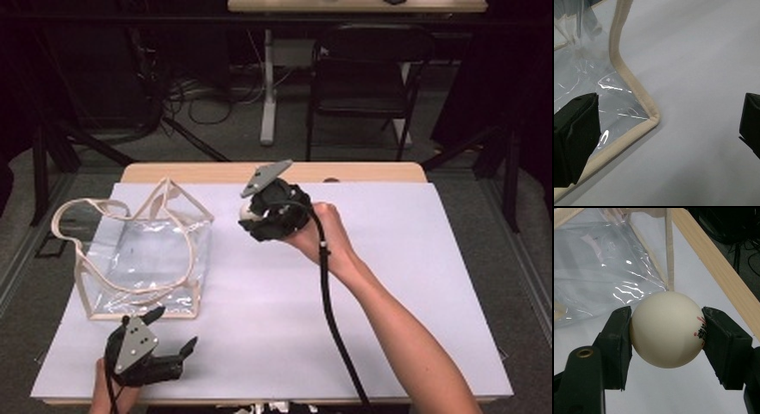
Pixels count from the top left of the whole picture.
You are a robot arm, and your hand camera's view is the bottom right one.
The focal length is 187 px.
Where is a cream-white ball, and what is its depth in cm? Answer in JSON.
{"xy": [667, 329], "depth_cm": 8.3}
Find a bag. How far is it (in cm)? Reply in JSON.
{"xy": [586, 268], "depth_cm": 33.6}
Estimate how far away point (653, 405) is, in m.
0.257
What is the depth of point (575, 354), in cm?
6.9
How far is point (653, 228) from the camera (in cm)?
42.8
